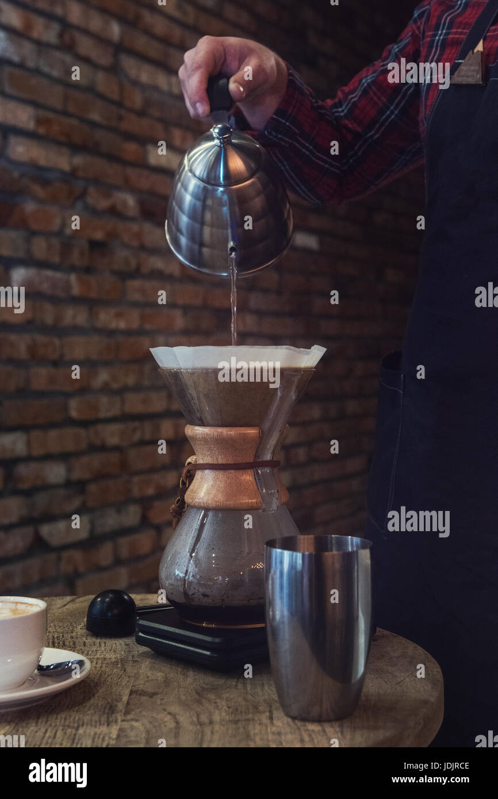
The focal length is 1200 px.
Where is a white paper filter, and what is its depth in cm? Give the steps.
Pixel: (238, 352)
Edges: (155, 357), (321, 356)
Span in the image = sqrt((321 - 155)^2 + (357 - 356)^2) = 166 px
Physical span ≈ 13.4 cm
Depth = focal length * physical span / span in the image = 1200 * 13.4 / 166 = 96.9 cm
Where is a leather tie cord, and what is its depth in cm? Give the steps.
Pixel: (213, 467)
Edges: (169, 508), (278, 460)
Span in the image = sqrt((278 - 169)^2 + (508 - 460)^2) = 119 px
Physical span ≈ 10.1 cm
Depth = focal length * physical span / span in the image = 1200 * 10.1 / 119 = 101.8 cm
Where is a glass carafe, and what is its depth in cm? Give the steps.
Pixel: (229, 493)
Edges: (213, 625), (246, 349)
Span in the image = sqrt((246 - 213)^2 + (625 - 349)^2) = 278 px
Physical span ≈ 22.7 cm
Depth = focal length * physical span / span in the image = 1200 * 22.7 / 278 = 98.0 cm
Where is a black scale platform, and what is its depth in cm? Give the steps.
Pixel: (199, 640)
Edges: (137, 626), (268, 656)
Span in the image = sqrt((268 - 137)^2 + (656 - 626)^2) = 134 px
Physical span ≈ 10.6 cm
Depth = focal length * physical span / span in the image = 1200 * 10.6 / 134 = 94.9 cm
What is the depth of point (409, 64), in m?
1.372
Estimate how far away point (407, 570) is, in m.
1.240
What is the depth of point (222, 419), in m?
0.985
